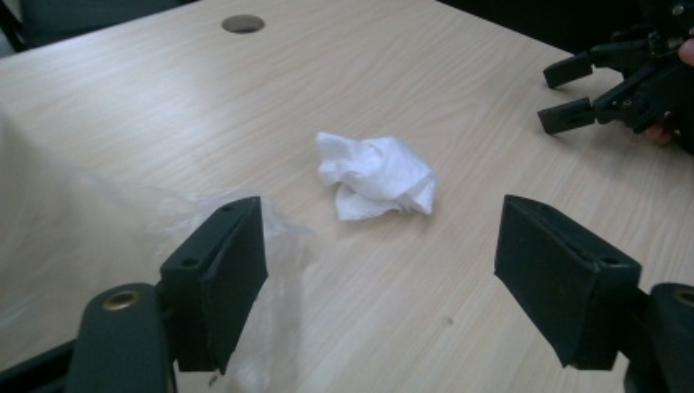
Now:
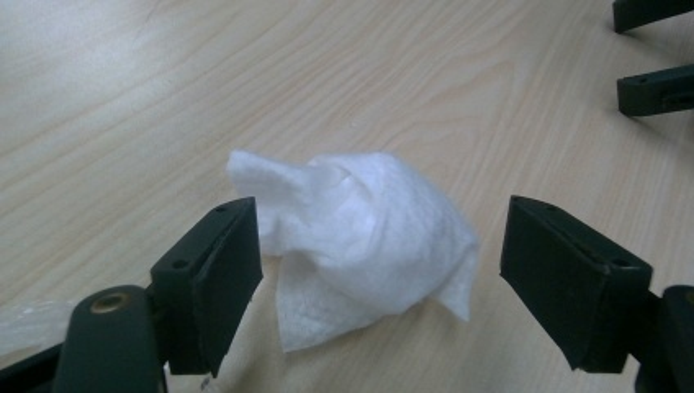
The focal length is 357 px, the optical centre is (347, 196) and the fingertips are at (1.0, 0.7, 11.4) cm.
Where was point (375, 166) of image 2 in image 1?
[385, 141]
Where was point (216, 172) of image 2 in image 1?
[304, 154]
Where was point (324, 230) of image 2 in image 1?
[359, 164]
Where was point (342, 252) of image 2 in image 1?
[366, 172]
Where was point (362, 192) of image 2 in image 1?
[378, 153]
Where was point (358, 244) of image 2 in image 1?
[376, 167]
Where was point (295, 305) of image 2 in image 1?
[346, 204]
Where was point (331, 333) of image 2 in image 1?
[363, 217]
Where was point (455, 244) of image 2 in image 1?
[421, 172]
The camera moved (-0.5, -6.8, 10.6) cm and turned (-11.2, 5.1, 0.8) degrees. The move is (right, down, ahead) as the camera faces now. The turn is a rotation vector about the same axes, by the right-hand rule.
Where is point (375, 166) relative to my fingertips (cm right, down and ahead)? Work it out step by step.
In image 1: (385, 141)
Lens distortion: small
Corrected for the turn = (385, 141) rotated by (11.2, -5.1, -0.8) degrees = (353, 67)
Disparity in y = 67 - 166 = -99 px
Pixels from centre = 67 - 196 = -129 px
Depth = (focal length × move down - pixels from centre × move ahead) / disparity = (357 × (-6.8) - (-129) × 10.6) / (-99) = (-2427.6 - (-1367.4)) / (-99) = -1060.2 / (-99) = 10.7 cm
Right of the camera = (x - centre x) × depth / focal length = (375 - 347) × 10.7 / 357 = 0.8 cm
Down from the camera = (y - centre y) × depth / focal length = (166 - 196) × 10.7 / 357 = -0.9 cm
From the fingertips = (right, down, depth) - fingertips = (0.8, -0.9, 10.7) - (1.0, 0.7, 11.4) = (-0.2, -1.6, -0.7) cm
Would the fingertips close on that exact spot? maybe
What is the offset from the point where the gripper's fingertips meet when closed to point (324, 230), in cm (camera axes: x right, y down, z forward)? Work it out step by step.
In image 1: (359, 164)
Lens distortion: small
Corrected for the turn = (359, 164) rotated by (11.2, -5.1, -0.8) degrees = (326, 91)
Disparity in y = 91 - 230 = -139 px
Pixels from centre = 91 - 196 = -105 px
Depth = (focal length × move down - pixels from centre × move ahead) / disparity = (357 × (-6.8) - (-105) × 10.6) / (-139) = (-2427.6 - (-1113)) / (-139) = -1314.6 / (-139) = 9.5 cm
Right of the camera = (x - centre x) × depth / focal length = (324 - 347) × 9.5 / 357 = -0.6 cm
Down from the camera = (y - centre y) × depth / focal length = (230 - 196) × 9.5 / 357 = 0.9 cm
From the fingertips = (right, down, depth) - fingertips = (-0.6, 0.9, 9.5) - (1.0, 0.7, 11.4) = (-1.6, 0.2, -1.9) cm
Would the fingertips close on that exact spot? yes
